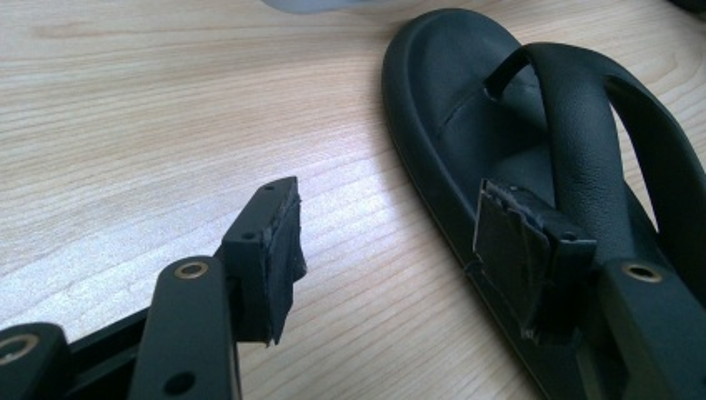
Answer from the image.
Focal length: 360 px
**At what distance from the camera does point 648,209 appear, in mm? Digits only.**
225

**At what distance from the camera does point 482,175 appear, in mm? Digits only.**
174

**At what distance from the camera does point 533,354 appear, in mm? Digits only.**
146

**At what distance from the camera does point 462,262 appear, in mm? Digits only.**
162

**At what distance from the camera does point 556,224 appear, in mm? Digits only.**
76

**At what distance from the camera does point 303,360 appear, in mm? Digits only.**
133

